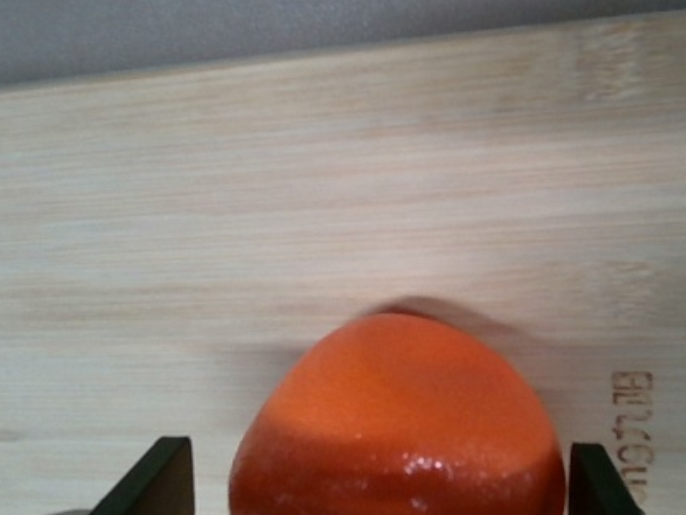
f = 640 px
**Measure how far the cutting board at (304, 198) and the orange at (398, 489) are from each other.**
2.9 inches

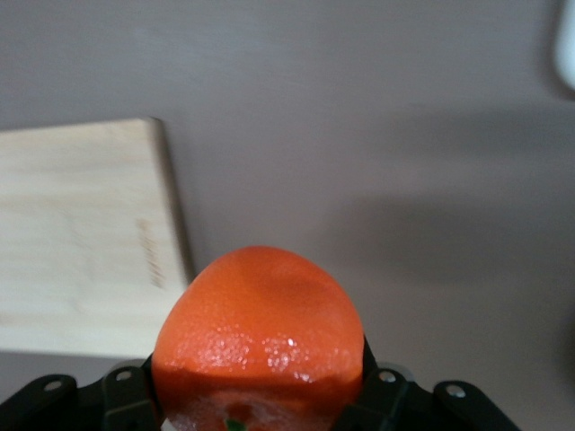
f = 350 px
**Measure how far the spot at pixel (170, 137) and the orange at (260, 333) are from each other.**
8.9 inches

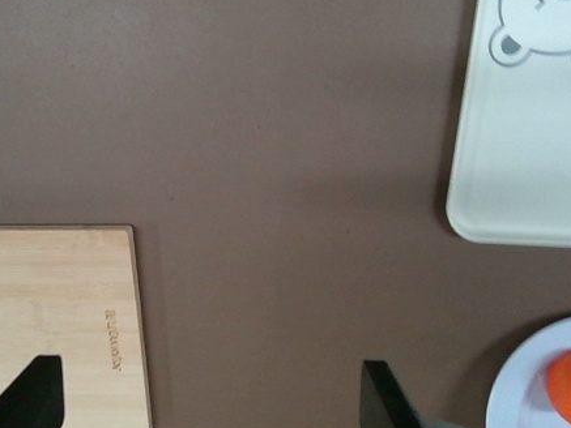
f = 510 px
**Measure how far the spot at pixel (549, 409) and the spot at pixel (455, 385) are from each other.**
3.6 inches

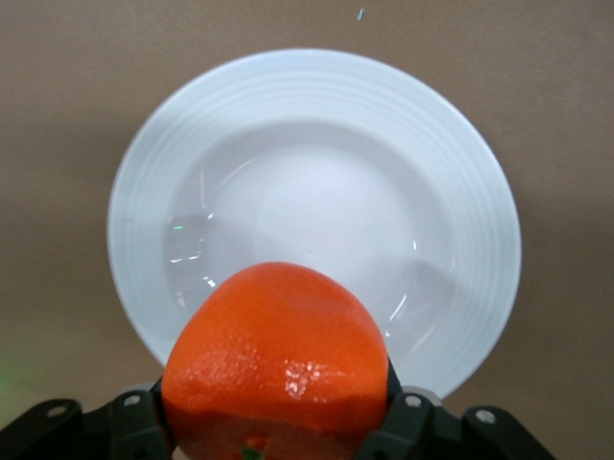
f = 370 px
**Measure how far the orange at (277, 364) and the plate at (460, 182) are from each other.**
4.9 inches

